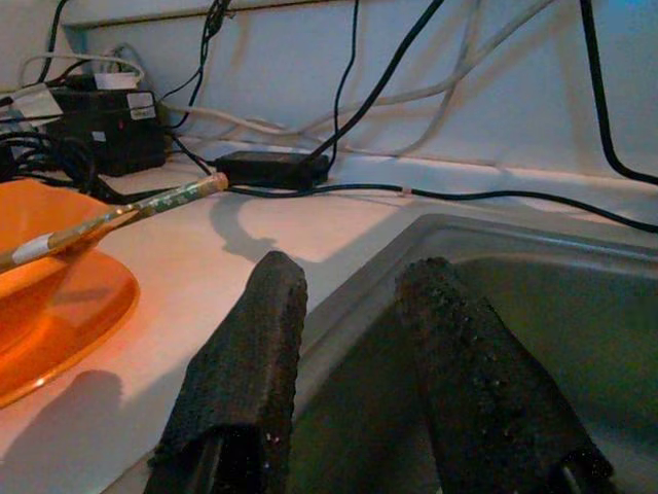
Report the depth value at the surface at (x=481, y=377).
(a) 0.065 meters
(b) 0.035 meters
a
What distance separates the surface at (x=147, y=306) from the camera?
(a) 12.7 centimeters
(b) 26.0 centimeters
b
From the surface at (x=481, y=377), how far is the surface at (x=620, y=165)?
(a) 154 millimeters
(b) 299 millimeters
b
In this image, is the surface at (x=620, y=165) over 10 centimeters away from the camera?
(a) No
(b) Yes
b
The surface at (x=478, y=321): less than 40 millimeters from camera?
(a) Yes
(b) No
b
